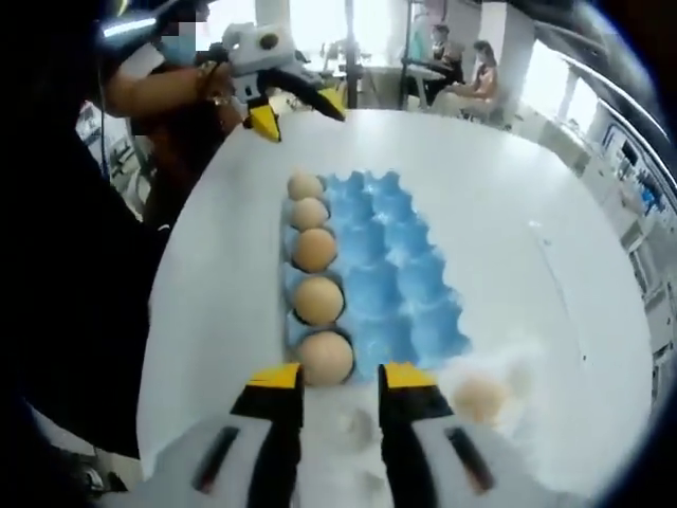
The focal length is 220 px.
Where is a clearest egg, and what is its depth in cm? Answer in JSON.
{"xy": [313, 254], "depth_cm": 18.1}
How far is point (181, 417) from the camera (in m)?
0.134
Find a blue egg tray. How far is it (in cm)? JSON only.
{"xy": [400, 312], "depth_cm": 16.6}
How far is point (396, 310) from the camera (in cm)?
16.9
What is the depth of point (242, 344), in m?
0.183
